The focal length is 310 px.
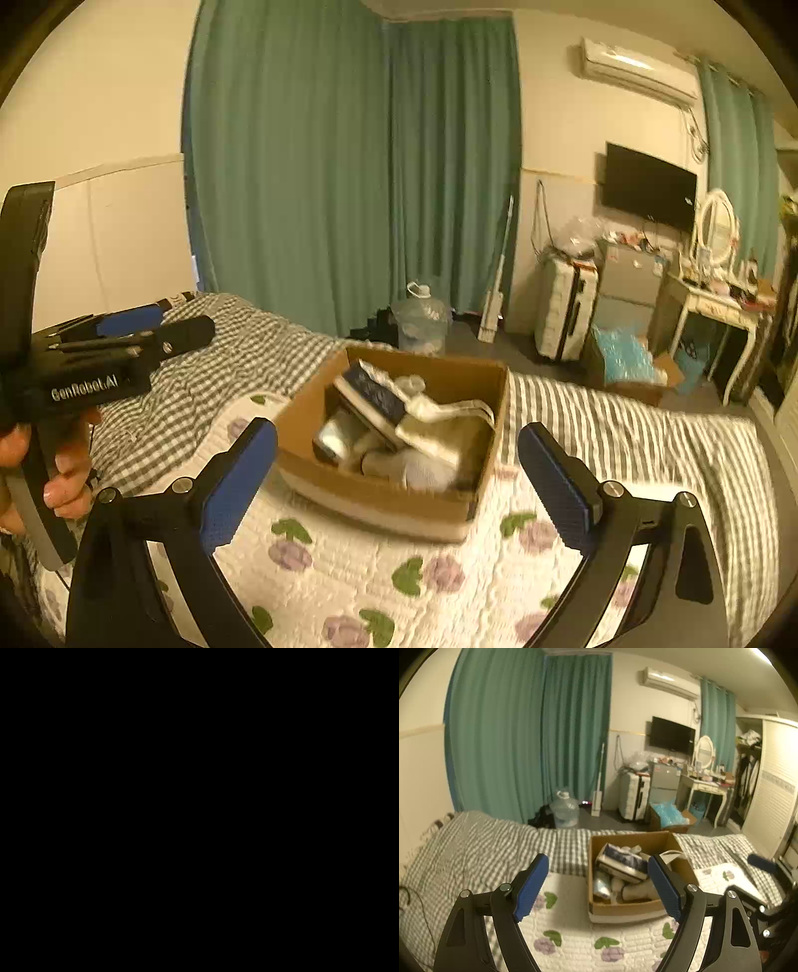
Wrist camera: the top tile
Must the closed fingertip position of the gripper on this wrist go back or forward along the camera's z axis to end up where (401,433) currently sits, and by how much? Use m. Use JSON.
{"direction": "forward", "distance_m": 0.156}

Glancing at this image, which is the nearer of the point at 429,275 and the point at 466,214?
the point at 466,214

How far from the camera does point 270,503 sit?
31.4 cm

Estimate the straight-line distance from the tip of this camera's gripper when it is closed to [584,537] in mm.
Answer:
89

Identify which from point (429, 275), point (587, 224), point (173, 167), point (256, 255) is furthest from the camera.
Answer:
point (429, 275)

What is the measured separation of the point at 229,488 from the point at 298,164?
146.5 cm

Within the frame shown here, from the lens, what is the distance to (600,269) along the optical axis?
4.616 feet

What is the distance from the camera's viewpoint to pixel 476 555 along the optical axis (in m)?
0.255

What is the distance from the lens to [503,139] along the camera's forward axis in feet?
5.519

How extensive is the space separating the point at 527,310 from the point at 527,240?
50.0cm

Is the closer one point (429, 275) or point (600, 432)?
point (600, 432)

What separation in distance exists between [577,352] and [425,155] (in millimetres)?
1646

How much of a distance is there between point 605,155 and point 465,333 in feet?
5.251

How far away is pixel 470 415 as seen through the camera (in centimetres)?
28.1

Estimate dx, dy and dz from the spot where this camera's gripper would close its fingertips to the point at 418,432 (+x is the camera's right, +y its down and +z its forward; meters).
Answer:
(0.019, 0.059, 0.161)

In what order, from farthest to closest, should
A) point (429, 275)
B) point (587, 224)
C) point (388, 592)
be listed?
point (429, 275) → point (587, 224) → point (388, 592)

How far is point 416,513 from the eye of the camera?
23.3cm

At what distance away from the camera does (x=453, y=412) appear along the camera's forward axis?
280 mm

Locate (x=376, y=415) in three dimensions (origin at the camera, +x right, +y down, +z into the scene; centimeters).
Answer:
(-2.4, 9.0, 33.1)

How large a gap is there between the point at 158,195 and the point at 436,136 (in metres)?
1.827

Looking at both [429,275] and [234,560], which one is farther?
[429,275]

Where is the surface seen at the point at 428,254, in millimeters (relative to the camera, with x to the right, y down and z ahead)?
(225, -595, 2226)

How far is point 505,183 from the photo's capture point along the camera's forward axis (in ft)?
5.987

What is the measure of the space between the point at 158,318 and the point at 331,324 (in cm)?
157.3

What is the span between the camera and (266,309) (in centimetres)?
127.6

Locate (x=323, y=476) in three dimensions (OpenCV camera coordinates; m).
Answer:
(-0.068, 0.128, 0.252)

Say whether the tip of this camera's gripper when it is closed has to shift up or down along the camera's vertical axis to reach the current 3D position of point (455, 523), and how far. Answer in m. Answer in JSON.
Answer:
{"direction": "down", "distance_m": 0.125}
